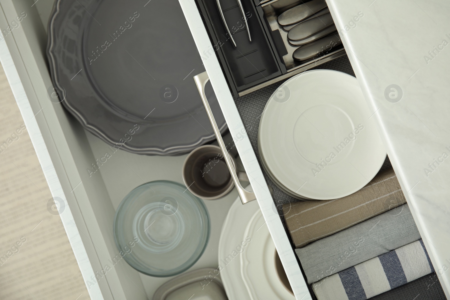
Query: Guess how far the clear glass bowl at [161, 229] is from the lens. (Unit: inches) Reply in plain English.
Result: Relative to the camera, the clear glass bowl at [161, 229] sits at a depth of 26.6 inches.
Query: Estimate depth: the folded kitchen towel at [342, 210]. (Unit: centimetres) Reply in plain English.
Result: Looking through the camera, the folded kitchen towel at [342, 210] is about 49.5 centimetres away.
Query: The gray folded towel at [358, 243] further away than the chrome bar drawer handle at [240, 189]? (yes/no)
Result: yes
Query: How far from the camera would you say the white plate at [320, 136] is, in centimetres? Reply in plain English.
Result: Measured from the camera, the white plate at [320, 136] is 50.4 centimetres away.
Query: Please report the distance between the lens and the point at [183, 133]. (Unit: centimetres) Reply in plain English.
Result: Along the camera's viewing axis, the point at [183, 133] is 61.6 centimetres out.
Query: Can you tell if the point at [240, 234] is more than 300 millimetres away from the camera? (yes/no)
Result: yes
